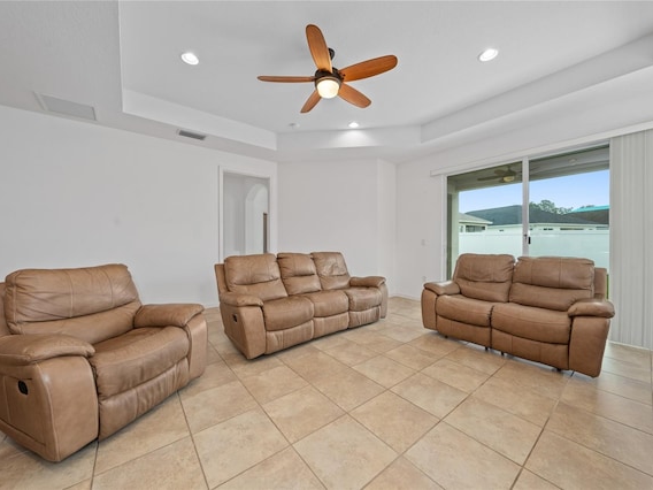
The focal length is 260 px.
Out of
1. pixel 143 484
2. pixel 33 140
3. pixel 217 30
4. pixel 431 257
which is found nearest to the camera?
pixel 143 484

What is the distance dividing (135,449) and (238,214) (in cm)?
539

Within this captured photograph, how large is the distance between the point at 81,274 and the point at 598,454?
11.5 feet

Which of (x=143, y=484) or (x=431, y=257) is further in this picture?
(x=431, y=257)

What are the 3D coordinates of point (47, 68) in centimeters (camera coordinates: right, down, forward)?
(-242, -153, 227)

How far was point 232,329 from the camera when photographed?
2.60 metres

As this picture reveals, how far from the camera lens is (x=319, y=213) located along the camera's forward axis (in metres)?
4.97

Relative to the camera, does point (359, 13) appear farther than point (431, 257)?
No

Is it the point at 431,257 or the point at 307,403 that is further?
the point at 431,257

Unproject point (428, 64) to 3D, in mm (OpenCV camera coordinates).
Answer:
(1029, -1819, 2609)

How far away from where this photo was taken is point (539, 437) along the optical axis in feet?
4.84

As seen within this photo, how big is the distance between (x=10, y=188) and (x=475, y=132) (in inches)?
227

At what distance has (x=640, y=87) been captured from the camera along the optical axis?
2.55 m

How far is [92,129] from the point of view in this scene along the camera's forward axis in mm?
3361

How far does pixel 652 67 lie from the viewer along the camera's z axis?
7.35 ft

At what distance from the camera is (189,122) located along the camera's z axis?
11.5 ft

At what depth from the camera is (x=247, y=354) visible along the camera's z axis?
7.77ft

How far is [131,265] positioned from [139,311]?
1916mm

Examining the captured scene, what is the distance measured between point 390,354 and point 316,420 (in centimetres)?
114

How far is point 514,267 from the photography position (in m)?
3.00

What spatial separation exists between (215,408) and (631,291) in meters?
4.15

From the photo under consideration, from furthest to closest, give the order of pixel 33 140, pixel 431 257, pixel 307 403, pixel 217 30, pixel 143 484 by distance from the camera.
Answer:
pixel 431 257, pixel 33 140, pixel 217 30, pixel 307 403, pixel 143 484

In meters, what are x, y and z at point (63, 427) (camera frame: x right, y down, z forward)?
(-1.28, 0.89, 1.27)
